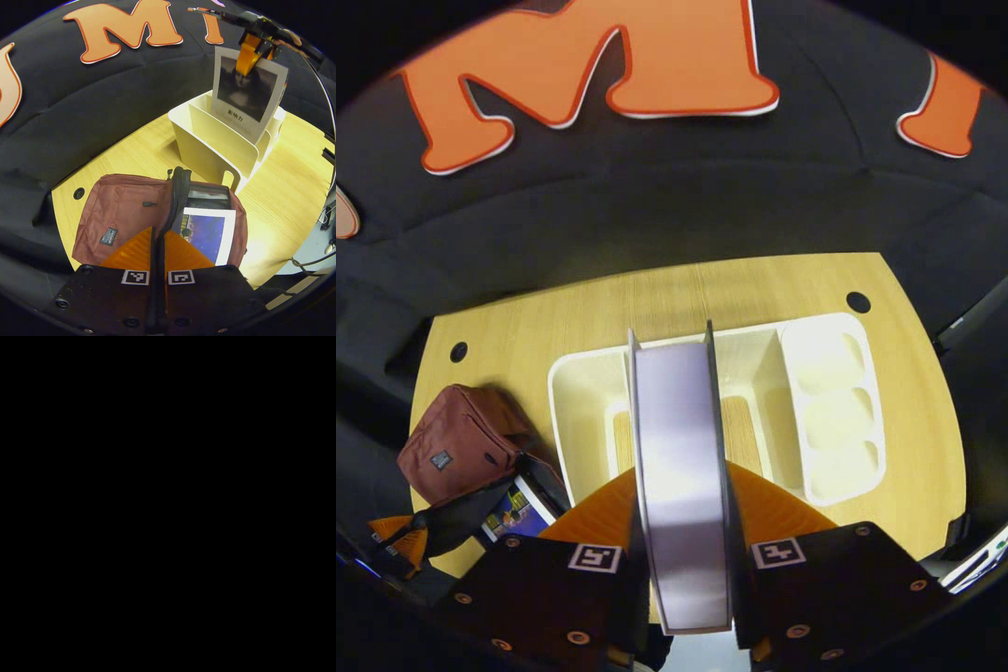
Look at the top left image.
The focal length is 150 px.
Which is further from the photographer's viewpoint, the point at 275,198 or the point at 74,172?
the point at 74,172

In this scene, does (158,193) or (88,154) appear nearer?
(158,193)

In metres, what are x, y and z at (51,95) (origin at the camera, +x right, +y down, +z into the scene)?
(-0.307, -0.228, 0.264)

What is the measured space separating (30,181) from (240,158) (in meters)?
0.725

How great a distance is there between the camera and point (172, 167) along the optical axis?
49.4cm

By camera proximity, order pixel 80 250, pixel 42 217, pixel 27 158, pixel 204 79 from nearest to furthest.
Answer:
pixel 80 250
pixel 27 158
pixel 42 217
pixel 204 79

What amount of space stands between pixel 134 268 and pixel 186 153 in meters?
0.387

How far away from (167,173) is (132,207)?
181 mm

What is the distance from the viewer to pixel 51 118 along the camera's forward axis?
31.3cm

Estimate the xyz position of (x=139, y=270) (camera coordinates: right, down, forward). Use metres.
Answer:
(-0.015, 0.072, 0.071)

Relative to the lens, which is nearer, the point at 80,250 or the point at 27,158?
the point at 80,250

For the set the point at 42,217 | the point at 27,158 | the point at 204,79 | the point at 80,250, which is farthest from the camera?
the point at 204,79

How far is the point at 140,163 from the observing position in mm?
524

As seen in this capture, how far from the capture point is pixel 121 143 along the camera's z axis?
1.979ft

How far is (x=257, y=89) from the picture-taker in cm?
22.4

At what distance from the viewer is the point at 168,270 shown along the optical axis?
0.239ft

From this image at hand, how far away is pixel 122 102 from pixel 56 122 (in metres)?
0.227

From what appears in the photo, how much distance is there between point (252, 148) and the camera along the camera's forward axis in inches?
12.42

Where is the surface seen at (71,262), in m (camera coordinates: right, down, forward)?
(-0.303, 0.352, 0.314)

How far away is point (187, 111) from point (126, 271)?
0.436m

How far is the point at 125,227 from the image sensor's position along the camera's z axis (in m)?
0.319

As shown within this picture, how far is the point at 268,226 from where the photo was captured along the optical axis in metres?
0.309

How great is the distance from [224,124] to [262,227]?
323 mm
